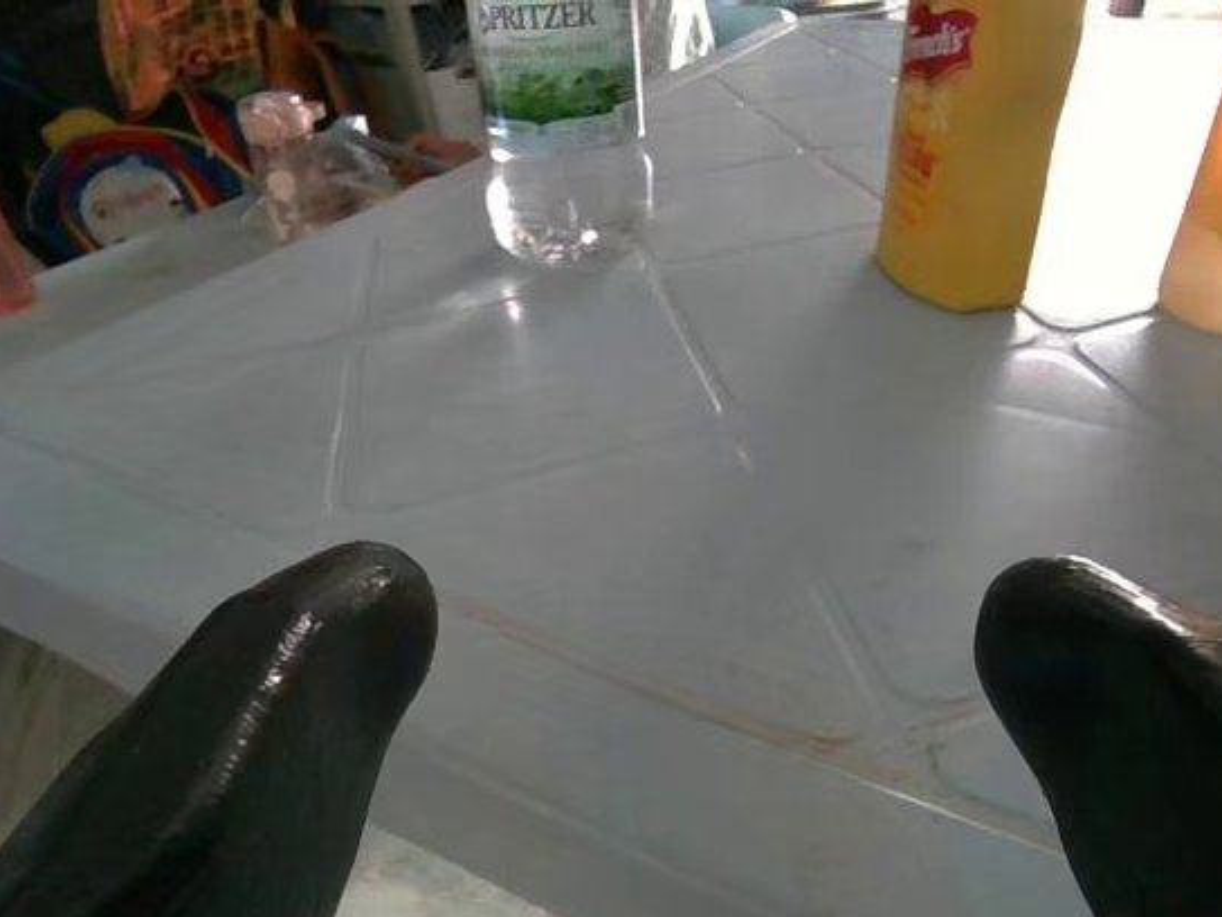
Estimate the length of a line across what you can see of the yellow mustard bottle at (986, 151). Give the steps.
True size ≈ 5.2 cm
Opposite edges: (892, 139), (1048, 159)
Size in pixels = sqrt((1048 - 892)^2 + (159 - 139)^2) = 157 px
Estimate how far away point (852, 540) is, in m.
0.21
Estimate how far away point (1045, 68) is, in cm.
26.0
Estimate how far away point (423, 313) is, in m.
0.33
